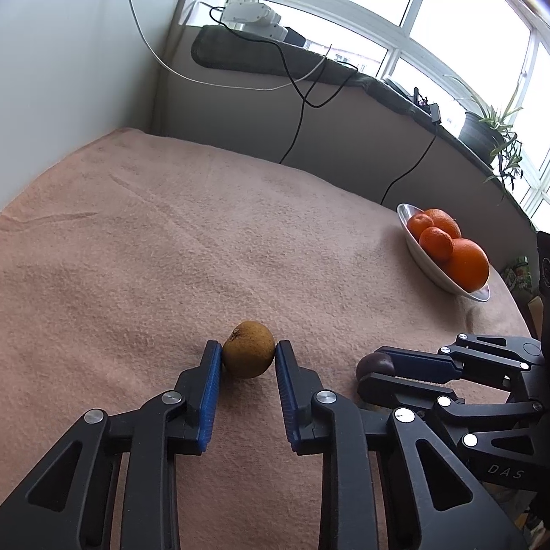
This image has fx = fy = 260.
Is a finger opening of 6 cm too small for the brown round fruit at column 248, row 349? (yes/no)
No
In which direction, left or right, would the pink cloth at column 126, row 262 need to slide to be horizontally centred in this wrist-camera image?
Right
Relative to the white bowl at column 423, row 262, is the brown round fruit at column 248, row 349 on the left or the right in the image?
Left
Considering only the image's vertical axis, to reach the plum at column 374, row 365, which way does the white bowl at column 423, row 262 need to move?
Down
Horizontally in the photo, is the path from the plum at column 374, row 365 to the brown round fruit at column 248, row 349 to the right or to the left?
Left
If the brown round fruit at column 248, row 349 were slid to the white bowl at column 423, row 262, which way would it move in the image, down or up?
Up
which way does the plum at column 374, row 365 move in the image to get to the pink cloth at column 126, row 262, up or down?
Up
